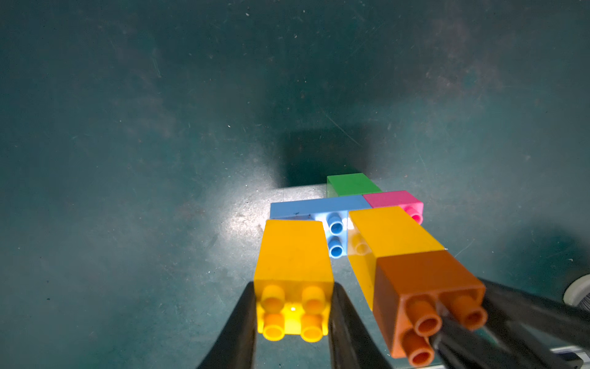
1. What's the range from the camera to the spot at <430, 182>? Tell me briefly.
18.2 cm from the camera.
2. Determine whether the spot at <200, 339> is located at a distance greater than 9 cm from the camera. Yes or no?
yes
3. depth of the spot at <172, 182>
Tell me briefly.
Depth: 16.9 cm.
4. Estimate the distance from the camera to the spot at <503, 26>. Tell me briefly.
14.6 cm from the camera.
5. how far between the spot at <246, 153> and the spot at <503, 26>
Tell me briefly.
They're about 20.4 cm apart.
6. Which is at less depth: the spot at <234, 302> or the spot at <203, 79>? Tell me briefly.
the spot at <203, 79>
